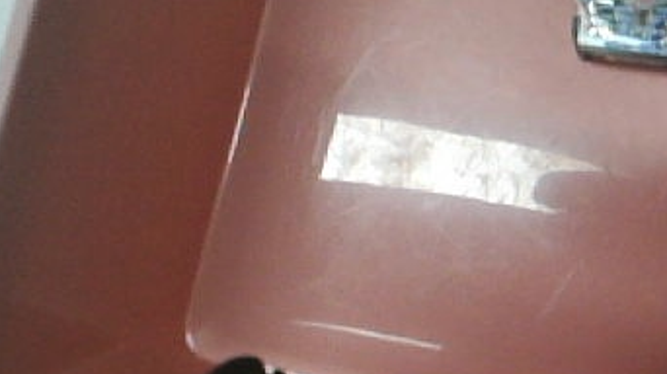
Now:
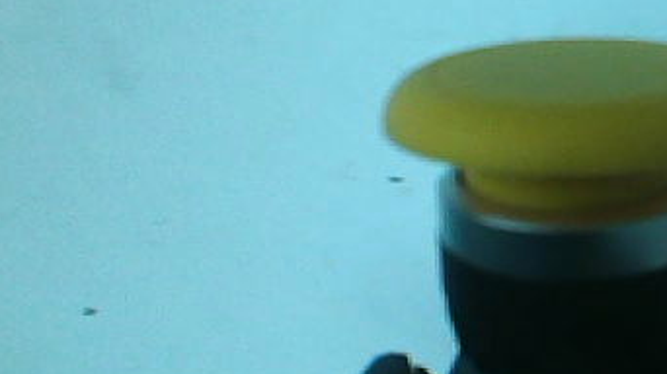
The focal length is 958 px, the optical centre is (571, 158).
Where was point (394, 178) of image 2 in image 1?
out of view
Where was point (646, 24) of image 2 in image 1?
out of view
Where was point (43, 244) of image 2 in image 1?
out of view
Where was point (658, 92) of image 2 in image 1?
moved
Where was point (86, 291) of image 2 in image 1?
out of view
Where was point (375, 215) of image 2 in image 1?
out of view
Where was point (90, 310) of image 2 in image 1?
out of view
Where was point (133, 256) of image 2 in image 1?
out of view
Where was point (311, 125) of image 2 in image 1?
out of view
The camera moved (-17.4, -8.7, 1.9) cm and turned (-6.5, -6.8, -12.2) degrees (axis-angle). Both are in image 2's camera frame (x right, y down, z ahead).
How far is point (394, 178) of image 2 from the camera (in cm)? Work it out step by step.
Same point in image 1: out of view, so can't triangulate
Estimated depth: about 30.1 cm
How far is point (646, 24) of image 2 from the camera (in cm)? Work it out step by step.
Same point in image 1: out of view, so can't triangulate
Estimated depth: about 28.9 cm
